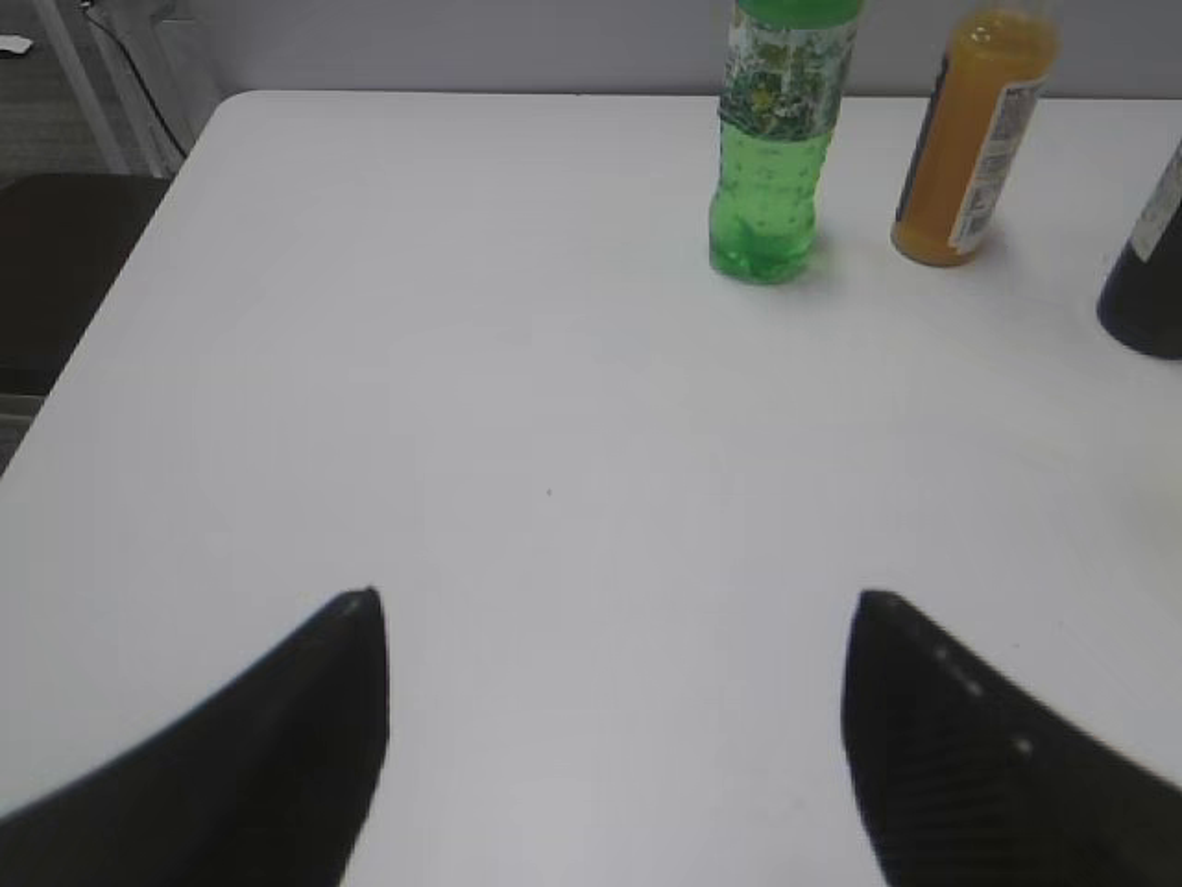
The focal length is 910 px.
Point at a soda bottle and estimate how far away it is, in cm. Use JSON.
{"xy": [774, 156], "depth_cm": 42.9}
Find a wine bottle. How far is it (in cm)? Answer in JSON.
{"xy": [1145, 278], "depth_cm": 43.7}
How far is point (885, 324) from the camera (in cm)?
47.3
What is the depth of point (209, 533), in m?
0.373
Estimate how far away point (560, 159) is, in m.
0.571
